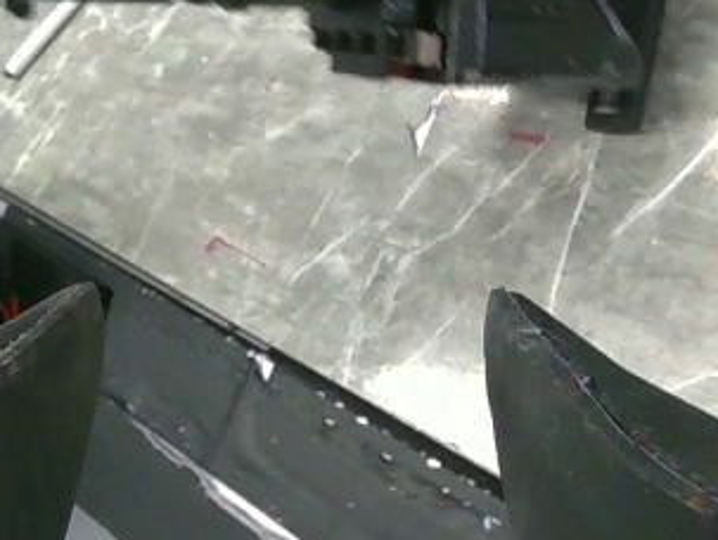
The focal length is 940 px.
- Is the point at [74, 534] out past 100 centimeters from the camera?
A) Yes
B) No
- B
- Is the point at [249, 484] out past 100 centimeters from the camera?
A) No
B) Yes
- A
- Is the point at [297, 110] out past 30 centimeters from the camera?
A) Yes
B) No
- A
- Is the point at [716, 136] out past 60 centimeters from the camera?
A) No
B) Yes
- A
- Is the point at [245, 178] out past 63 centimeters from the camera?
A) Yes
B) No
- B
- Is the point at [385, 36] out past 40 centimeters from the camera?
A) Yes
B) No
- B
